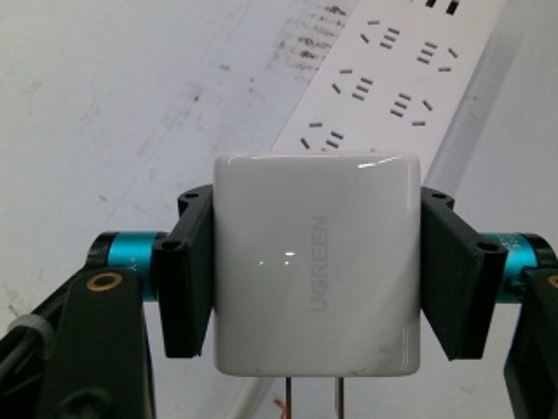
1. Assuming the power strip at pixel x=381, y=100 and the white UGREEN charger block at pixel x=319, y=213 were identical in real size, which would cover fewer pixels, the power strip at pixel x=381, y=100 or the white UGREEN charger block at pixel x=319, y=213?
The power strip.
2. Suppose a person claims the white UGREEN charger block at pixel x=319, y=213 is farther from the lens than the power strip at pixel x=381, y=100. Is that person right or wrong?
Wrong.
